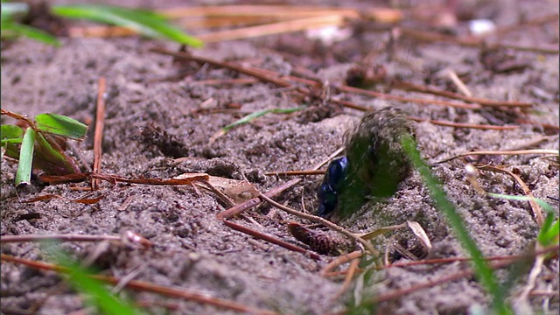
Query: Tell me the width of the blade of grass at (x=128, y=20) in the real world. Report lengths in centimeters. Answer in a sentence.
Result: Width-wise, the blade of grass at (x=128, y=20) comes in at 0.5 centimetres.
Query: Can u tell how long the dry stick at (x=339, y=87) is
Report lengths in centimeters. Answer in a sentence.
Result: Tip to tip, the dry stick at (x=339, y=87) measures about 9.8 centimetres.
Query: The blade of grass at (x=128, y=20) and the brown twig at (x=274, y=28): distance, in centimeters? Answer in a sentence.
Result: The segment joining the blade of grass at (x=128, y=20) and the brown twig at (x=274, y=28) has a length of 5.8 centimetres.
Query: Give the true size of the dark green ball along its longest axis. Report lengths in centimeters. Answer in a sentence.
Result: The longest side of the dark green ball is approximately 2.4 centimetres.
